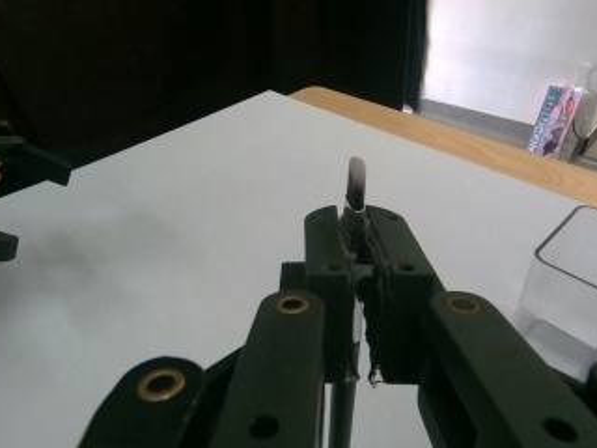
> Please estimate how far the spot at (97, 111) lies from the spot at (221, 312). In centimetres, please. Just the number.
110.4
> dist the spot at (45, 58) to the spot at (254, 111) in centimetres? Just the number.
79.2
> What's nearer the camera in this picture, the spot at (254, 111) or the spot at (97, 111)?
spot at (254, 111)
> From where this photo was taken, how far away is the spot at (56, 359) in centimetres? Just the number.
31.0
